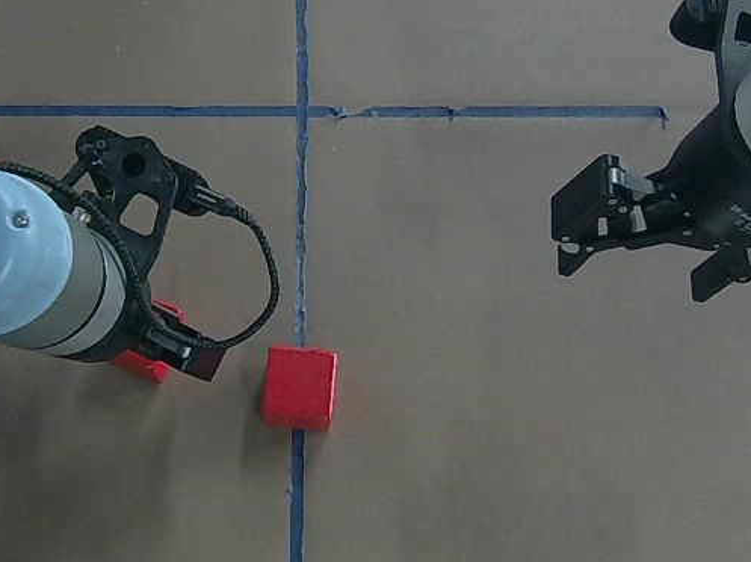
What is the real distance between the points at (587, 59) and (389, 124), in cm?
18.5
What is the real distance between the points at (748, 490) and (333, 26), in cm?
50.6
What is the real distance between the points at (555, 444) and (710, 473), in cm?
11.8
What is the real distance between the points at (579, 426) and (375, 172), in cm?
26.1
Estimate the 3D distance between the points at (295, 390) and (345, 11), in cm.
35.6
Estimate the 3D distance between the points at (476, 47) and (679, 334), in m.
0.30
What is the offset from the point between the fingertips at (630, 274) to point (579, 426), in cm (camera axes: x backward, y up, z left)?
-13.2, -12.0, 0.1
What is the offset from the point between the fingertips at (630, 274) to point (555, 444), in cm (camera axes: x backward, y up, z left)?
-12.7, -13.3, 2.0
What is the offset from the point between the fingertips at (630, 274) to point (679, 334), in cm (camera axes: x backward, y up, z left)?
-15.7, -5.3, -8.3
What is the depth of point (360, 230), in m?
0.86
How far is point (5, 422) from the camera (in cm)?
80.1
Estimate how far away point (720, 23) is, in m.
0.56
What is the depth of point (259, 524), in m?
0.78
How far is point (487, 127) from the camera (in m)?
0.89
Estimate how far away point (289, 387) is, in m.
0.76
